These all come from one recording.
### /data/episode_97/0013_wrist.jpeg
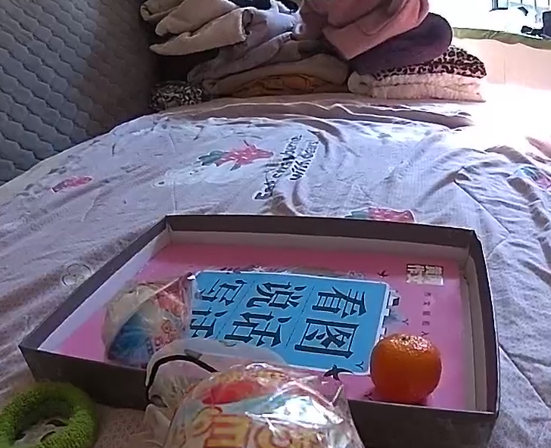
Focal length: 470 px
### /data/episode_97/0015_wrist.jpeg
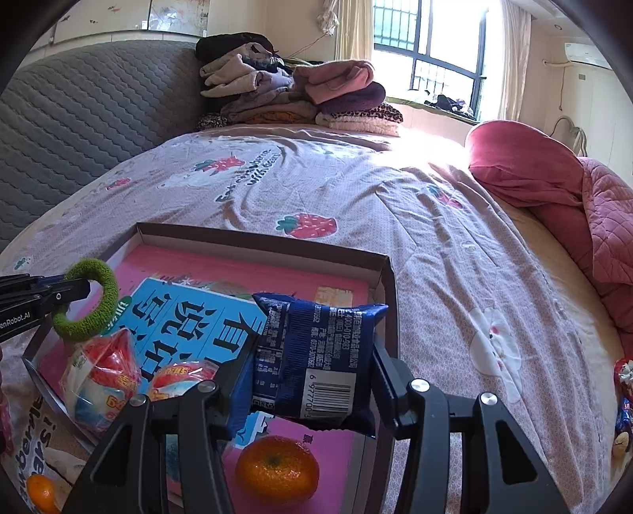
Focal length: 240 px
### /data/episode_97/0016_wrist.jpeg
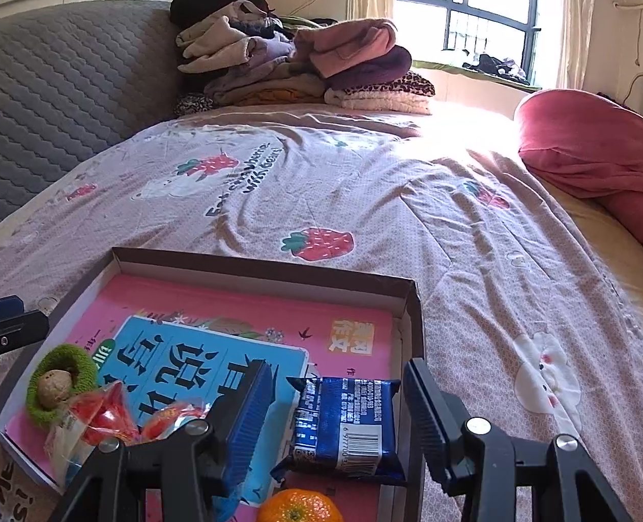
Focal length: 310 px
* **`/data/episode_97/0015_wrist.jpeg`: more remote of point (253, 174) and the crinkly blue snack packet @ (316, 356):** Point (253, 174)
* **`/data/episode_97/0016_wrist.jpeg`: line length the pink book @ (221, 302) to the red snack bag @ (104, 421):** 148 millimeters
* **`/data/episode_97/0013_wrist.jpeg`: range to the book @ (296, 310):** 337 millimeters
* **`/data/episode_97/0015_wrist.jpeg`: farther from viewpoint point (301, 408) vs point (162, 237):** Point (162, 237)
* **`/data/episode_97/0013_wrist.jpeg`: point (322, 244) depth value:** 428 millimeters
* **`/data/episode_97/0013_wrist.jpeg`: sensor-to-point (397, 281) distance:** 365 millimeters
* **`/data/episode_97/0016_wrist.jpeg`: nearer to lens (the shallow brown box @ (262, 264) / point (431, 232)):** The shallow brown box @ (262, 264)
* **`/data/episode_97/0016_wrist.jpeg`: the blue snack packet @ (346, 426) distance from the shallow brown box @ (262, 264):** 153 millimeters
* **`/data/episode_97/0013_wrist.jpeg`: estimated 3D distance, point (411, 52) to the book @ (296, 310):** 1049 millimeters
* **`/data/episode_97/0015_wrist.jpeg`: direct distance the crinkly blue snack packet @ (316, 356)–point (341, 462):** 77 millimeters
